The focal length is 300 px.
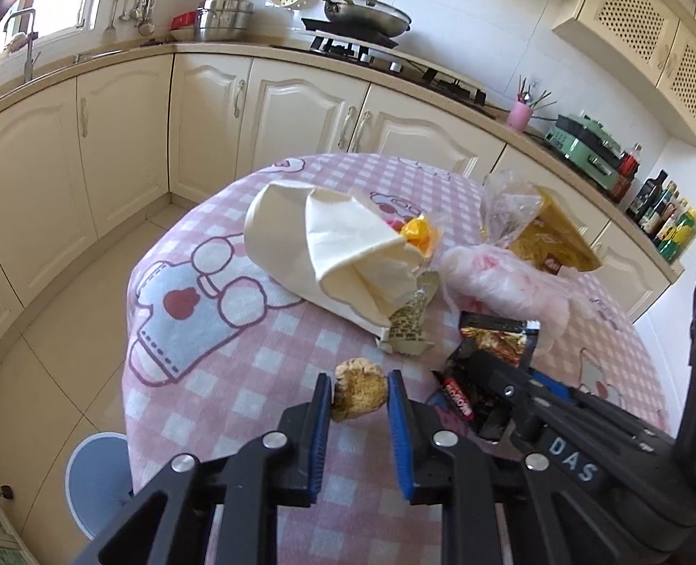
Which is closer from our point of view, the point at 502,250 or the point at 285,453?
the point at 285,453

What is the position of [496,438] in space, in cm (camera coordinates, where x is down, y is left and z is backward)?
(7.9, -7.7, -12.8)

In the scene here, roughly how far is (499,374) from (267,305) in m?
0.126

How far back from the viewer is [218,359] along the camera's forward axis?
0.430 ft

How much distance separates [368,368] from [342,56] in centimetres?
102.6

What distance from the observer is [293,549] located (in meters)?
0.081

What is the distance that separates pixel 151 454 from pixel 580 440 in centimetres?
15.7

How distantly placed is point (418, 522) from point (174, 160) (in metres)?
1.440

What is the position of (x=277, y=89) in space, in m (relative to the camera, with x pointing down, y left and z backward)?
(-0.614, 0.224, -0.804)

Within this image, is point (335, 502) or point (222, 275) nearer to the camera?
point (335, 502)

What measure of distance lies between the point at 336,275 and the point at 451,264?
103 mm

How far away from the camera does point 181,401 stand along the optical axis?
0.111 meters

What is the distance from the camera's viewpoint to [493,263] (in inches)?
7.30

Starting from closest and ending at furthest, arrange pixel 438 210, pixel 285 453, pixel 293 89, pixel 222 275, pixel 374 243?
pixel 285 453 → pixel 374 243 → pixel 222 275 → pixel 438 210 → pixel 293 89

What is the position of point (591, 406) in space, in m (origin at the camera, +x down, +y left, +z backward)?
(0.066, -0.137, -0.119)

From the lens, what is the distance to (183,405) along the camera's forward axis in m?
0.110

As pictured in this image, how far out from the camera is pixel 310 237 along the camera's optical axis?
12.7 cm

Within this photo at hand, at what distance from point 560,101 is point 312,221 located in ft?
4.686

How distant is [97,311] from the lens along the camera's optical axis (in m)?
0.803

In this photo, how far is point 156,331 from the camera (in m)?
0.129

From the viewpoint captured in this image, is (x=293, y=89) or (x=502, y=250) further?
(x=293, y=89)

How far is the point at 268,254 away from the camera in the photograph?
0.157 m

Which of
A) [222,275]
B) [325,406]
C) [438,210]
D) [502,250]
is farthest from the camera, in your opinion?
[438,210]
